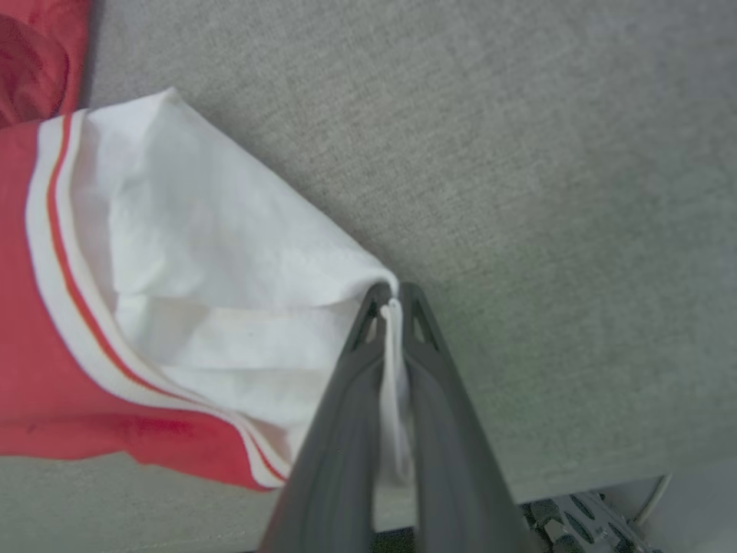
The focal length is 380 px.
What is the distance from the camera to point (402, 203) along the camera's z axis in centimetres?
11.2

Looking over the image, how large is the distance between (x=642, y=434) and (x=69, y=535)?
253mm

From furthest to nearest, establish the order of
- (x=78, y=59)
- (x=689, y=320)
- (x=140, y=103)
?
(x=78, y=59) > (x=140, y=103) > (x=689, y=320)

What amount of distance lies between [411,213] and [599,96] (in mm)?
59

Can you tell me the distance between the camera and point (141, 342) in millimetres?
106

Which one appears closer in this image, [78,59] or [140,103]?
[140,103]

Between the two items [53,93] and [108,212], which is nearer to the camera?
[108,212]

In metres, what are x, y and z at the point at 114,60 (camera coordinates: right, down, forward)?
(-0.101, -0.086, 0.149)

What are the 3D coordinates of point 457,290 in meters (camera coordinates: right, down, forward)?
(0.026, 0.004, 0.110)

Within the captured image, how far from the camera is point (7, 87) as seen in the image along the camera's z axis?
0.495ft

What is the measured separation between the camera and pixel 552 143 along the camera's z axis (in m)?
0.098

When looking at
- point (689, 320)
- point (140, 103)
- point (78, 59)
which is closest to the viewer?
point (689, 320)

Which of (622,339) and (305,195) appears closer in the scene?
(622,339)

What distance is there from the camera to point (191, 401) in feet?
0.376

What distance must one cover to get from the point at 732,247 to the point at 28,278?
0.198 m

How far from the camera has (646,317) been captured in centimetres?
9.7

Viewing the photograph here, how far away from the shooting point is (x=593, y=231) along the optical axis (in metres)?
0.097

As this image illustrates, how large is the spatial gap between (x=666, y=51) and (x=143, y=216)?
144 mm

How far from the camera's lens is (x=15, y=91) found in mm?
152

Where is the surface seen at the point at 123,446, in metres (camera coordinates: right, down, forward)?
(-0.093, 0.065, 0.145)

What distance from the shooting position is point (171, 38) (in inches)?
5.46

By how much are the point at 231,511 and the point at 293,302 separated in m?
0.100

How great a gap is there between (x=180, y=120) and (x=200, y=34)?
0.045 metres
